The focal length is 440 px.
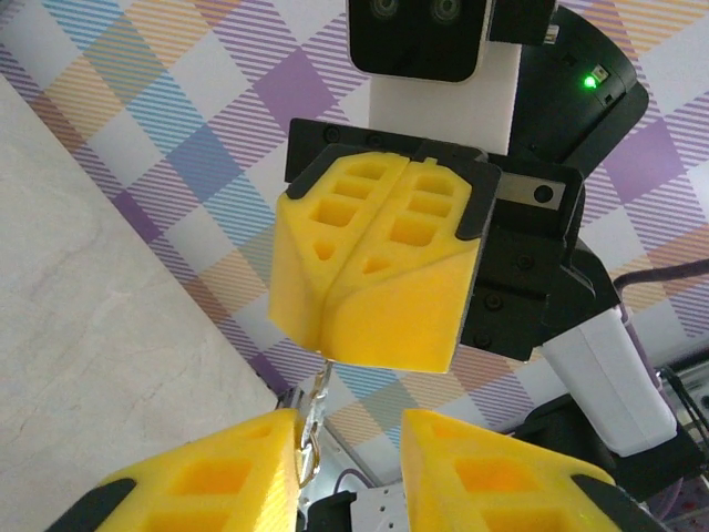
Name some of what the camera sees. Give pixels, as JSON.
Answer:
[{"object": "thin metal key", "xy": [316, 427]}]

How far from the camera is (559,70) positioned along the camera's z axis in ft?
0.599

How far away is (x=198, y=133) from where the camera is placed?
0.648 metres

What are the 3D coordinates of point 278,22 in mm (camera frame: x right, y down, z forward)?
(-94, -332, 585)

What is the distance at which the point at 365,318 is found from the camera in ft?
0.278

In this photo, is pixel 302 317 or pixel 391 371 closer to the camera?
pixel 302 317

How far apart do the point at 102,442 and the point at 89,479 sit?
37 mm

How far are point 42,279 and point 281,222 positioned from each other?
0.478 metres

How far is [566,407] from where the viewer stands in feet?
1.325

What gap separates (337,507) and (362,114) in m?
0.503

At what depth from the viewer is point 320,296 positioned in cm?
8.3

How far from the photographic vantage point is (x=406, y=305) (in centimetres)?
8.8

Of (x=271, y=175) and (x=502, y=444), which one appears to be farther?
(x=271, y=175)

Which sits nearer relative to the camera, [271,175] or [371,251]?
[371,251]

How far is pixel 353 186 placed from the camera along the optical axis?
0.373 ft

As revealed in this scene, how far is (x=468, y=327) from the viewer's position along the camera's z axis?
153 mm

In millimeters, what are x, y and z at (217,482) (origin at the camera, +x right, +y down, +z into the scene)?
(-22, 37, 73)

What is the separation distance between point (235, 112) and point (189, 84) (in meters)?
0.075
